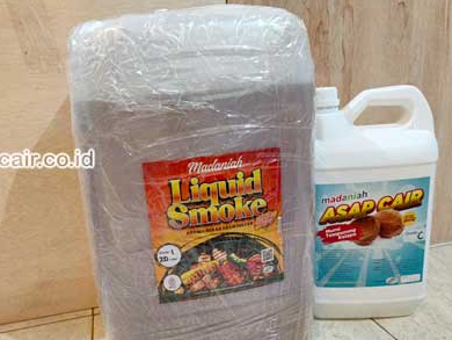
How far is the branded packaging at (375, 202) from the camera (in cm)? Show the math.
Opposite edges: (380, 87), (378, 317)
Physical size ≈ 33.7 cm
Size in pixels = √((380 − 378)² + (317 − 87)²) = 230 px
Focal length ≈ 370 px
Depth = focal length × physical size / size in pixels = 370 × 33.7 / 230 = 54.2 cm
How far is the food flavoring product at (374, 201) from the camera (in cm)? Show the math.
Opposite edges: (376, 87), (374, 318)
Physical size ≈ 33.8 cm
Size in pixels = √((376 − 374)² + (318 − 87)²) = 231 px
Depth = focal length × physical size / size in pixels = 370 × 33.8 / 231 = 54.1 cm
